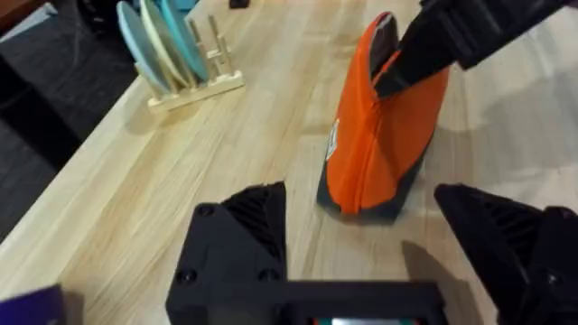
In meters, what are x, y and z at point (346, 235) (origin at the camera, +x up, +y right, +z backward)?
(-0.063, 0.054, -0.297)

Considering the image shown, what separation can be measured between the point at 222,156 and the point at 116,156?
131 mm

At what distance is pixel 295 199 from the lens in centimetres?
32.7

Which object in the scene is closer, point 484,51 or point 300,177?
point 484,51

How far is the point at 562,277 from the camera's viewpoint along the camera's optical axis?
10.2cm

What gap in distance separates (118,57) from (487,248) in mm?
2491

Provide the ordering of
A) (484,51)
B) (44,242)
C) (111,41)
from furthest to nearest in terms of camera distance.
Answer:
(111,41) → (44,242) → (484,51)

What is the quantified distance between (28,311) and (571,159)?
473mm

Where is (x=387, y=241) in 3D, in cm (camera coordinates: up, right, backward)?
(-6.7, 8.9, -28.9)

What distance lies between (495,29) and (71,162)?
0.433 meters

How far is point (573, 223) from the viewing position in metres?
0.123

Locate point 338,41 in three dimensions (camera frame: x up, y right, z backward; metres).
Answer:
(0.183, 0.077, -0.486)

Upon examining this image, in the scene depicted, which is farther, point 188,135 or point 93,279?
point 188,135

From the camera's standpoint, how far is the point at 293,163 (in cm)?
35.4

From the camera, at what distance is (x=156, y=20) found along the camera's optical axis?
36.4 centimetres

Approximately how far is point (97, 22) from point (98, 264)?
2588 mm

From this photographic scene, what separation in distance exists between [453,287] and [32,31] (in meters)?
3.327

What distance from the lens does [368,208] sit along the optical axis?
0.290 m

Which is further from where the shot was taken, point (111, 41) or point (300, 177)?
point (111, 41)

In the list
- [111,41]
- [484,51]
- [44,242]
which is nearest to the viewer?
[484,51]

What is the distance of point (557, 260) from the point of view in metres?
0.108

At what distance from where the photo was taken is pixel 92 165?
388 millimetres

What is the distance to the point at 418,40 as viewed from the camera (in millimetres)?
171
